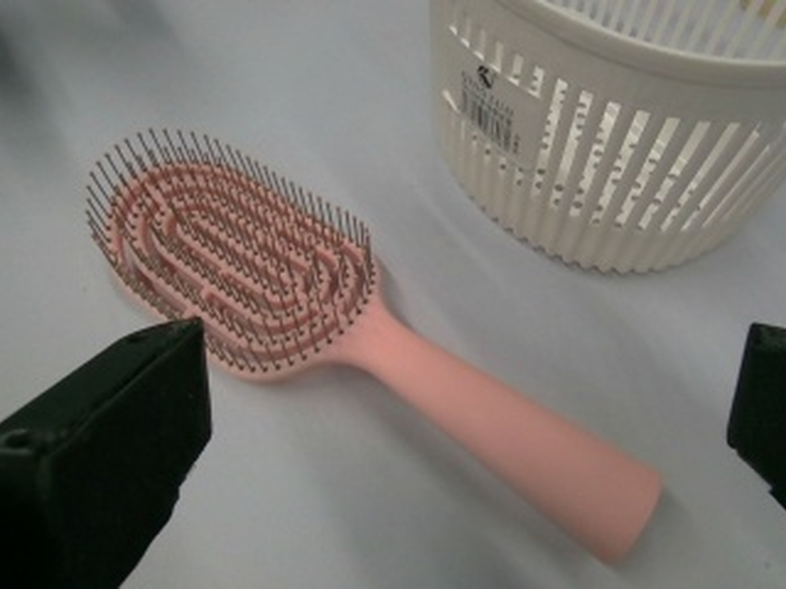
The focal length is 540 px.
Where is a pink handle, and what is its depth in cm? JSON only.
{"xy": [578, 479], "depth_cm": 15.1}
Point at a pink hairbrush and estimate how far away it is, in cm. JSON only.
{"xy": [232, 251], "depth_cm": 21.0}
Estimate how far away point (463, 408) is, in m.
0.16
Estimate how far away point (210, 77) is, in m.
0.29
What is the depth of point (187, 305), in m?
0.20
